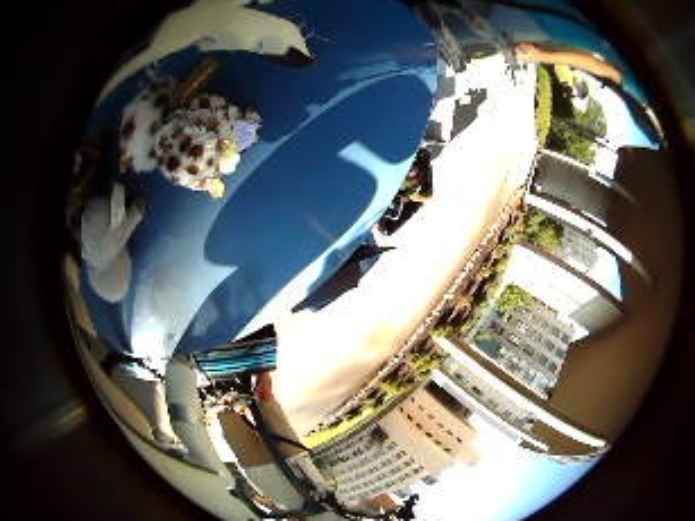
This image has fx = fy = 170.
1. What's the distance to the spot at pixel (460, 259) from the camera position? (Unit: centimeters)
301.1 cm
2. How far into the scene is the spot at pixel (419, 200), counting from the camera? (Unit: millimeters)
1008 mm
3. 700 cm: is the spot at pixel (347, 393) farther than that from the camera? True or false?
false
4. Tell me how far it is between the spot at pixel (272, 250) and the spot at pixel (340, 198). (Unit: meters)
0.134 m
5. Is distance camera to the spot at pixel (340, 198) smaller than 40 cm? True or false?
true
